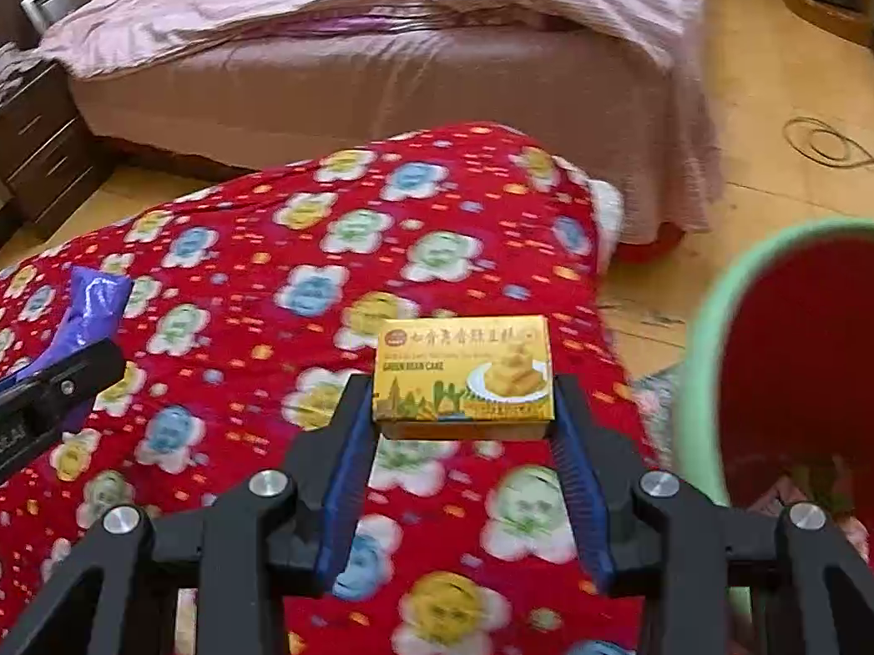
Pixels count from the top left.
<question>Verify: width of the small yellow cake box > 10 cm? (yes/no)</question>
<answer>no</answer>
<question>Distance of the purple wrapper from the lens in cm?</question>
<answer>17.8 cm</answer>
